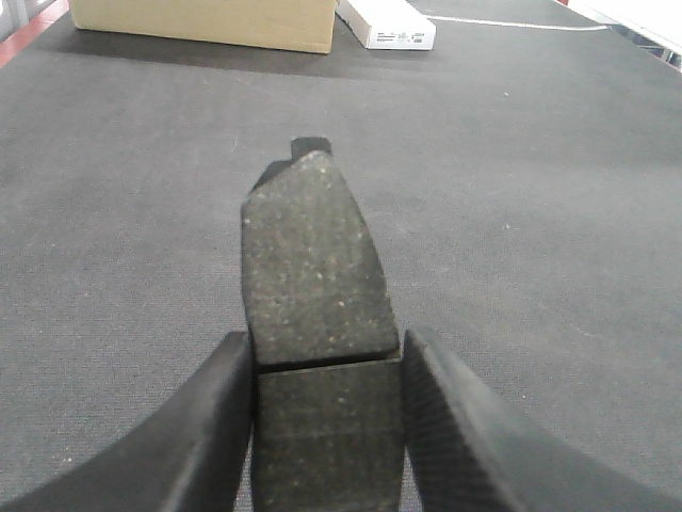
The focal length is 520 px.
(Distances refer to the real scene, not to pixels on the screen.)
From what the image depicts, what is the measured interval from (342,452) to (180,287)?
1.146ft

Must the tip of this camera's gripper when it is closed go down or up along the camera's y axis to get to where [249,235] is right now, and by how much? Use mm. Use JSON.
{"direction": "up", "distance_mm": 30}

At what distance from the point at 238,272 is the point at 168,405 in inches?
15.47

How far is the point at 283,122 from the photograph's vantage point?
0.730m

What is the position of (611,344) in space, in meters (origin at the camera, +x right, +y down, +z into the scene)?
(0.235, 0.092, 0.446)

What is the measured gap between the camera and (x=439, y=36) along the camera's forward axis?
1.164 metres

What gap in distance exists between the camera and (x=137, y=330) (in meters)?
0.402

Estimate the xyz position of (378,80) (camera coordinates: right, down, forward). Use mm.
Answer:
(83, -263, 901)

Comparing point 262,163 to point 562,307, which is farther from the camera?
point 262,163

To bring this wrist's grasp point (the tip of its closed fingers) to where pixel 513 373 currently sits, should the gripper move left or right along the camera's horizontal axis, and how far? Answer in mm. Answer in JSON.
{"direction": "right", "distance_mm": 140}

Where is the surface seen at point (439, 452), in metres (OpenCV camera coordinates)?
(0.019, 0.038, 0.093)

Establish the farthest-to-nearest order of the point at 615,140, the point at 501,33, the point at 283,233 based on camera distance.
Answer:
the point at 501,33 → the point at 615,140 → the point at 283,233

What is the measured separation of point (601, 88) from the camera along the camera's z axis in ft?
3.280

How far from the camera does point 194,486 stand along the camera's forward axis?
0.203ft

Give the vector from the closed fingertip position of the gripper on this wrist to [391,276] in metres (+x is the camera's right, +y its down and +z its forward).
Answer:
(0.056, 0.009, 0.365)

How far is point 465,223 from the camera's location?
1.871 ft

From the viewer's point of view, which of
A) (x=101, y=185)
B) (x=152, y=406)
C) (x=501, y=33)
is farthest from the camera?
(x=501, y=33)

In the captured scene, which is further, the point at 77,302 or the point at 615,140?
the point at 615,140

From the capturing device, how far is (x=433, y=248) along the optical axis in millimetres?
529

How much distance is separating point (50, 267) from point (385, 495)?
1.347 ft

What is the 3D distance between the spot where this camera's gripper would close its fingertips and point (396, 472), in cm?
2.9

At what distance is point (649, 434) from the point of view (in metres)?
0.377

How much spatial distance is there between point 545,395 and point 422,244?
0.186 metres

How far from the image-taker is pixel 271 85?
0.833 meters

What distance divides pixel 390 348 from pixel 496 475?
0.172 ft

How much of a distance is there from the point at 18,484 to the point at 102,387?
7.3 centimetres

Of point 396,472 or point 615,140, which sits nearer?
point 396,472
